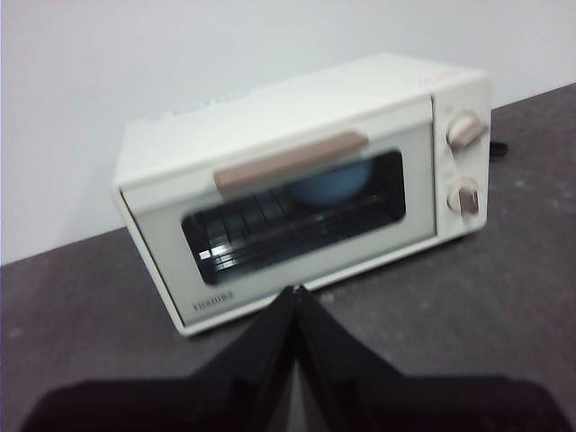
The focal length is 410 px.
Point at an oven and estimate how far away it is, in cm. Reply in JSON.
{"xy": [306, 180], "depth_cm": 38.9}
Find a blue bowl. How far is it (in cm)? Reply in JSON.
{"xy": [332, 184], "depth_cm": 40.4}
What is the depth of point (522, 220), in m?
0.52
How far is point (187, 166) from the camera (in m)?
0.34
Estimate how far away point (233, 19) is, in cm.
64.9
